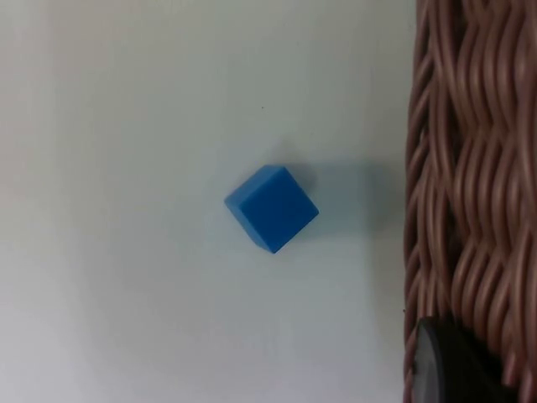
Query: Can you tell how far the small blue cube is from the camera?
Result: 244 mm
Query: I'd like to know the width of the small blue cube.
Result: 35 mm
